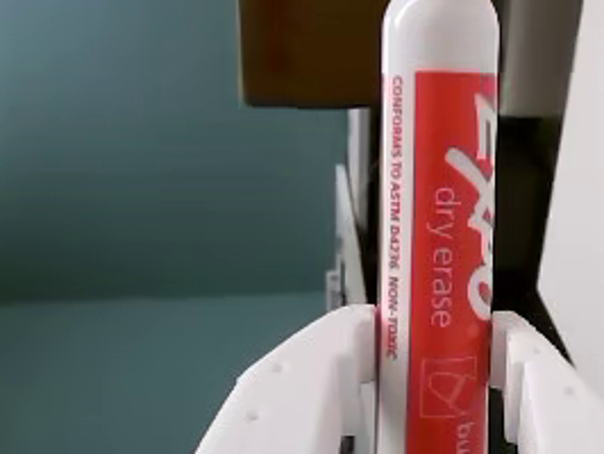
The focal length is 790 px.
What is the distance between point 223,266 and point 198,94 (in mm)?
599

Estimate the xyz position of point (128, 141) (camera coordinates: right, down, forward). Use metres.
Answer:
(-0.494, -0.247, 2.415)

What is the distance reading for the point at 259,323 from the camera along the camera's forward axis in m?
2.76

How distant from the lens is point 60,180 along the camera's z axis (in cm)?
244.8

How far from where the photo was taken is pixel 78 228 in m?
2.53

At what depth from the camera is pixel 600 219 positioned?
427mm

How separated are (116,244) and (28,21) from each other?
702mm

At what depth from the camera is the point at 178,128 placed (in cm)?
241.0

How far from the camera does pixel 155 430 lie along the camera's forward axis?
2.35 metres

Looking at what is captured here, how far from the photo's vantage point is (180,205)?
2544 mm

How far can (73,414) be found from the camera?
237.2 centimetres

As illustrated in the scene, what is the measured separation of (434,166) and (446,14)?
2.7cm

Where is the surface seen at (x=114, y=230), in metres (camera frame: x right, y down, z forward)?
(-0.562, 0.011, 2.550)

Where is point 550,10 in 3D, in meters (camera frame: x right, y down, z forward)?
(0.215, -0.190, 0.665)

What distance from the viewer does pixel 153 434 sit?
2338mm
